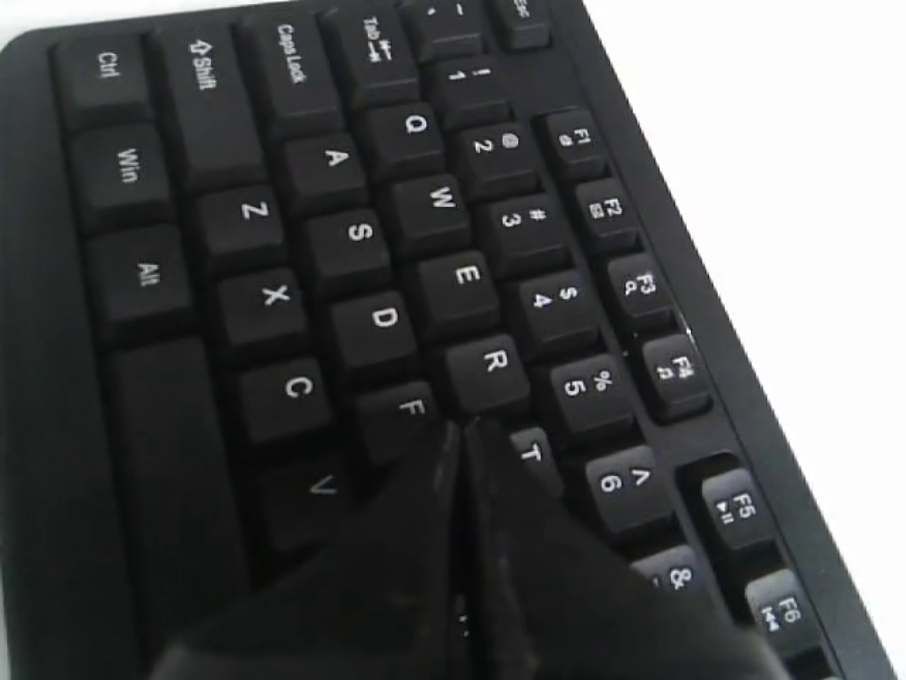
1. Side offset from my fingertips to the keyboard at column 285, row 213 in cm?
3.5 cm to the left.
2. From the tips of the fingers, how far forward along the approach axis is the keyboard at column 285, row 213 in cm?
4.0 cm.
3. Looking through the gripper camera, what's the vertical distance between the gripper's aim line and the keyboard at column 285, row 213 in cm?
4.2 cm up.
